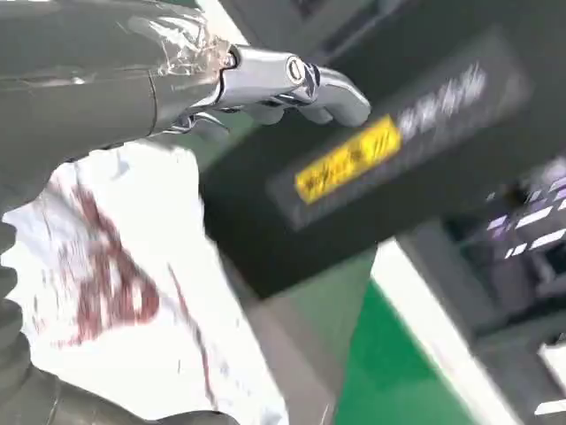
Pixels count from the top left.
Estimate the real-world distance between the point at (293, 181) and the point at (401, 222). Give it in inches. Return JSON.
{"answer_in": 3.7}
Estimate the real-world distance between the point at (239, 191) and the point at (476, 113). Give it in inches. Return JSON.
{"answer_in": 7.9}
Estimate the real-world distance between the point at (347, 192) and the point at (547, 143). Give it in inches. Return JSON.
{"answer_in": 5.5}
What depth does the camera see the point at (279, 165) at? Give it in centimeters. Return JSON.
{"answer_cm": 32.6}
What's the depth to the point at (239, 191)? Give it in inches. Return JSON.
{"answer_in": 13.8}
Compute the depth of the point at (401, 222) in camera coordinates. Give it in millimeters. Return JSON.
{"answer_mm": 305}
